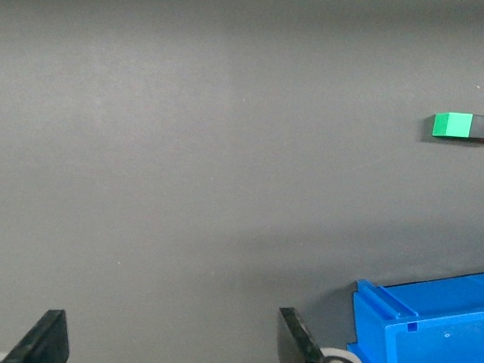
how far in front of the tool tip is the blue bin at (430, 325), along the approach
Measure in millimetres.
About 289 millimeters

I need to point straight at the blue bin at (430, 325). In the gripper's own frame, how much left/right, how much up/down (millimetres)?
Right: 313 millimeters and down: 130 millimeters

